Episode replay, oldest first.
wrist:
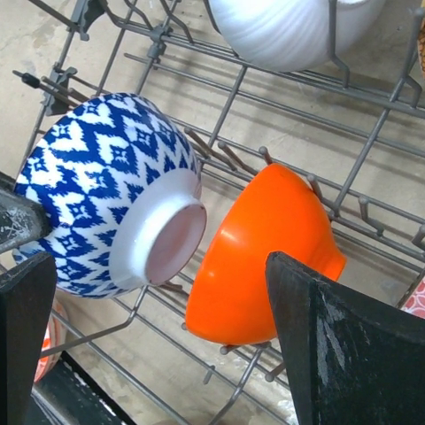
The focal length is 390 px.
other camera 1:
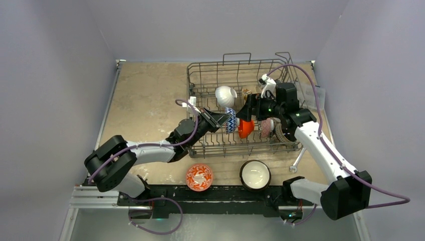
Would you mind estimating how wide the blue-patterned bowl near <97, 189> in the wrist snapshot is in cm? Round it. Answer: I'd estimate 9cm.
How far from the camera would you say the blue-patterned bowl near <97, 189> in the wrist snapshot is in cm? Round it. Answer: Somewhere near 16cm.
